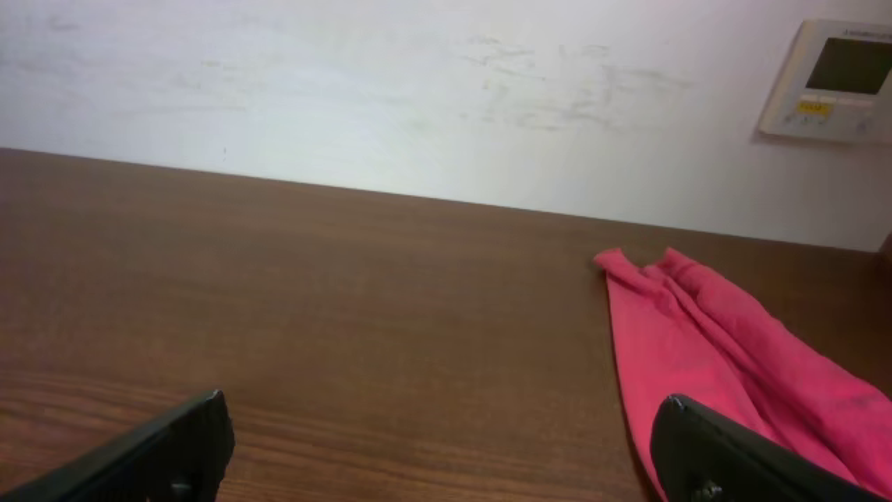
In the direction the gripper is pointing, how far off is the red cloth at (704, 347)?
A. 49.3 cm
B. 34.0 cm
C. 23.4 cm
C
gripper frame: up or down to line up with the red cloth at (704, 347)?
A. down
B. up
A
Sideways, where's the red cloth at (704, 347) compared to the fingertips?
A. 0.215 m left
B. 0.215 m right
B
